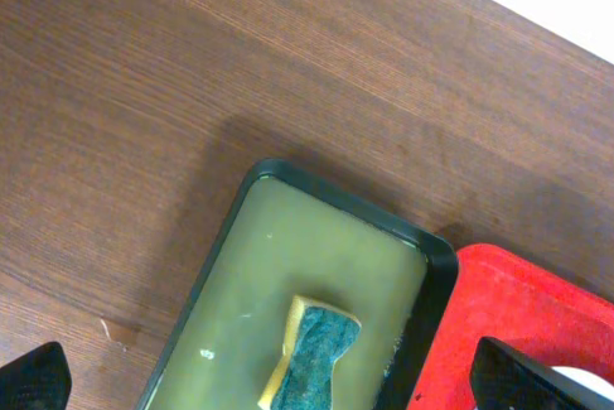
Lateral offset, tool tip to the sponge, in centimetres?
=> 3.7 cm to the right or so.
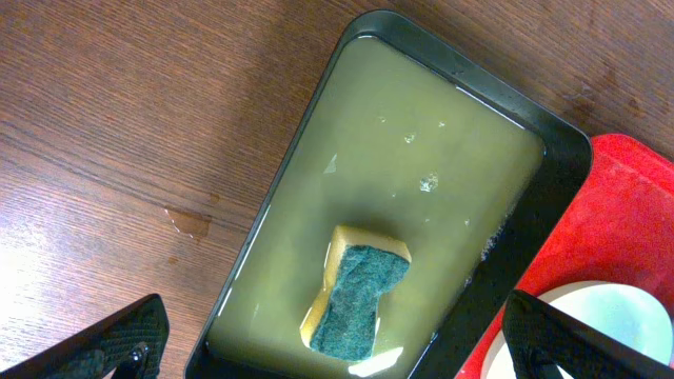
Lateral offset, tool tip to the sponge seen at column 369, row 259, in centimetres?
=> 2.1 cm to the right or so.
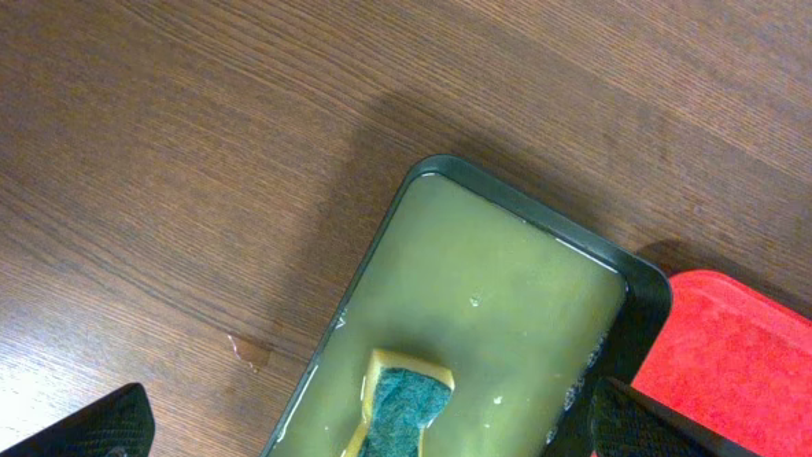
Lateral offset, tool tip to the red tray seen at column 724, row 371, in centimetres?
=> 25.9 cm to the right or so.
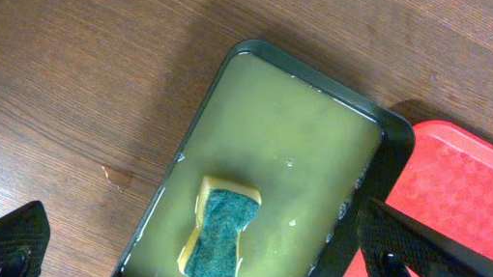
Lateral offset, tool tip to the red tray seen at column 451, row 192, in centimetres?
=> 25.9 cm to the right or so.
